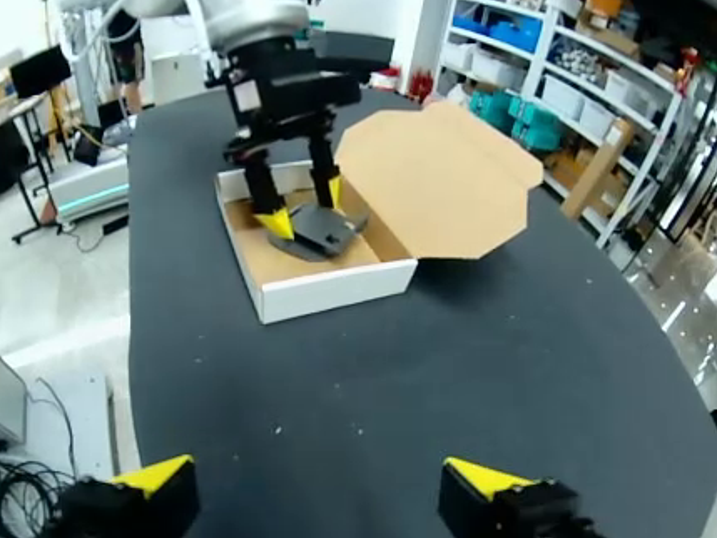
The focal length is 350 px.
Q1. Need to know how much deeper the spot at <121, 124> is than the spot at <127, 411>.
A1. Close to 0.69 m.

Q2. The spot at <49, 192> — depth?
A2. Looks like 1.21 m.

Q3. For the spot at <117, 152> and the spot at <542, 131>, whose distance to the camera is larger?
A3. That's the spot at <542, 131>.

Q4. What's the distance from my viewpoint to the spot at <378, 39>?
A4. About 1.36 m.

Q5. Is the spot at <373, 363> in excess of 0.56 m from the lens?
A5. no

